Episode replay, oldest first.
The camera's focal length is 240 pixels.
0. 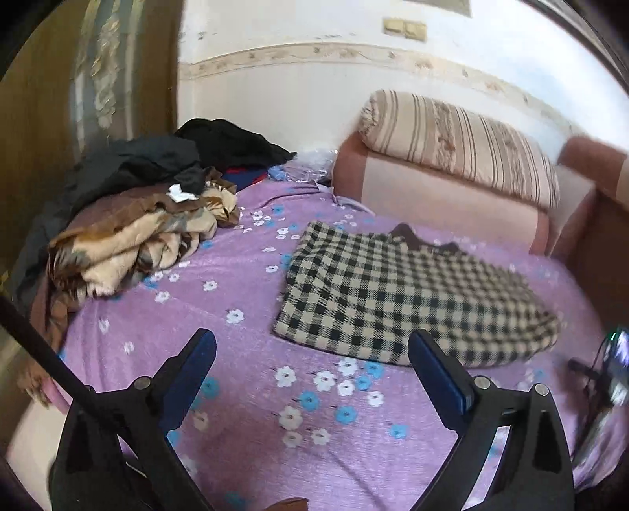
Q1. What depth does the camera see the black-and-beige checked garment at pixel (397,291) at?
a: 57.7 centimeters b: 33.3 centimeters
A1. b

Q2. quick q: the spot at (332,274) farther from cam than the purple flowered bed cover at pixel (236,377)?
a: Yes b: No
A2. a

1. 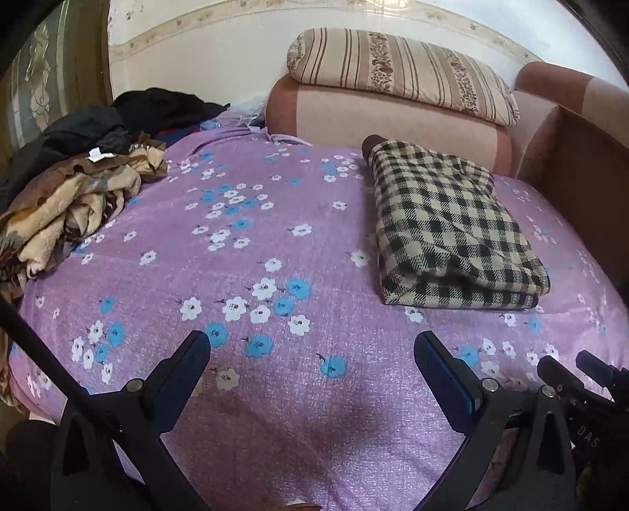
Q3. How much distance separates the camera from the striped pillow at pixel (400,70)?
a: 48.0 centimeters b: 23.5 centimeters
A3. a

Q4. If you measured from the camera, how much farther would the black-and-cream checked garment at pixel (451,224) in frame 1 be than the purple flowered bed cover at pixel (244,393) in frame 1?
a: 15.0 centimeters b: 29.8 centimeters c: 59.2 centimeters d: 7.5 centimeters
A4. d

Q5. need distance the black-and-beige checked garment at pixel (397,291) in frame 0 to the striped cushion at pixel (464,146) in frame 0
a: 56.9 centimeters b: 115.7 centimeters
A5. a

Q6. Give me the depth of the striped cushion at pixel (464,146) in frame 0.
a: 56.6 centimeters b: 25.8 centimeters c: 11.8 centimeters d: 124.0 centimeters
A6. a

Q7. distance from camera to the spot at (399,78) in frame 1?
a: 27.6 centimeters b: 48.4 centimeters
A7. b

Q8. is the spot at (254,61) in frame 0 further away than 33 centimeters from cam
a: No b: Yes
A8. b

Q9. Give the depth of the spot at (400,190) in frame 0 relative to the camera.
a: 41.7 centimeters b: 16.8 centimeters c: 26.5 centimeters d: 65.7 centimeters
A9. d

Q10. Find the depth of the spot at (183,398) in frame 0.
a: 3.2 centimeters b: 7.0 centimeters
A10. b

